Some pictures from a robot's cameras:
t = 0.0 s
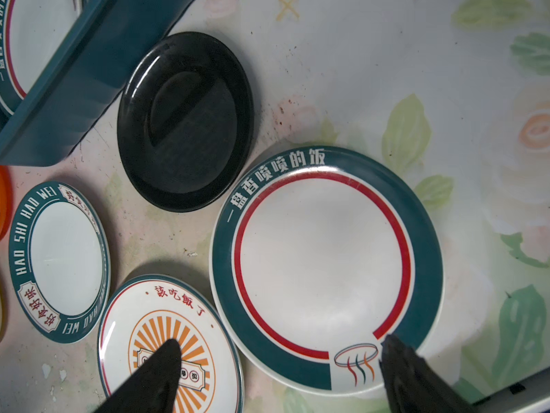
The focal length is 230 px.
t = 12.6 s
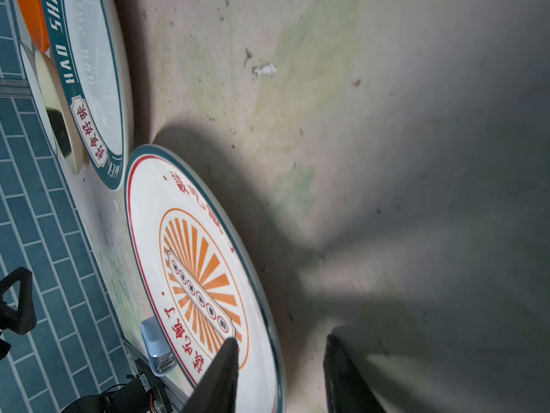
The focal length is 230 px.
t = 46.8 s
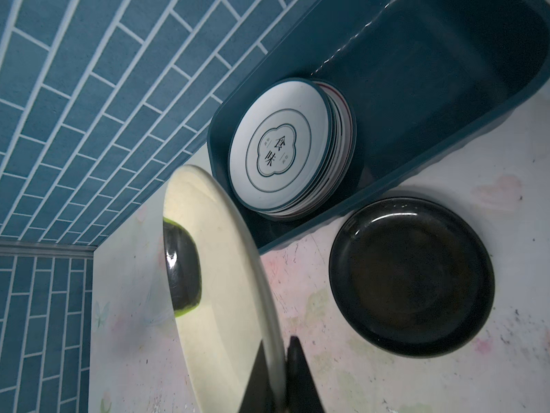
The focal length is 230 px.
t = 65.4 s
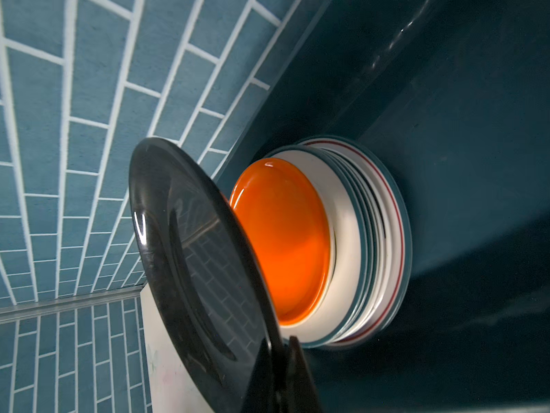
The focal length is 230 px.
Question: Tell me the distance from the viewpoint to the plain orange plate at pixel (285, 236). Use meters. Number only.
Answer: 0.218

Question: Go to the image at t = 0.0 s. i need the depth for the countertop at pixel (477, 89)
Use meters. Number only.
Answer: 0.162

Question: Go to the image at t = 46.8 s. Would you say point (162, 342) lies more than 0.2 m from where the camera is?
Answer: yes

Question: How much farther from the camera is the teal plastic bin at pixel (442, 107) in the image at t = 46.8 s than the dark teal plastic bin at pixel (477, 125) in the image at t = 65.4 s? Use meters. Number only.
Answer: 0.096

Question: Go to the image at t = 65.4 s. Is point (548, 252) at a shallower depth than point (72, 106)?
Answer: yes

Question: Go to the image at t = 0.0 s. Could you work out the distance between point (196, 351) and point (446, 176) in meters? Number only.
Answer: 0.267

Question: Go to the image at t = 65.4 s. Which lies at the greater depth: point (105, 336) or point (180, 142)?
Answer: point (105, 336)

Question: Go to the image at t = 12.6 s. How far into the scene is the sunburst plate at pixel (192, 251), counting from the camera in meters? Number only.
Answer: 0.151

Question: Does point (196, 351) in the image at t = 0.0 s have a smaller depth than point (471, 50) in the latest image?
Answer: no

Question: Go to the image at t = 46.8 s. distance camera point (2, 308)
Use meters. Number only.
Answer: 0.611

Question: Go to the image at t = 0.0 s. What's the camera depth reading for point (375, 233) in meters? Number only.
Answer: 0.182

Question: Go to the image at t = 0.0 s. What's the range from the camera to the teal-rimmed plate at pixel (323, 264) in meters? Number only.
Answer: 0.196

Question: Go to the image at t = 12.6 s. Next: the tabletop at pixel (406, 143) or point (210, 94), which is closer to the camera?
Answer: tabletop at pixel (406, 143)

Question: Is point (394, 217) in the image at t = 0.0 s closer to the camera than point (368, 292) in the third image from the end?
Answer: no

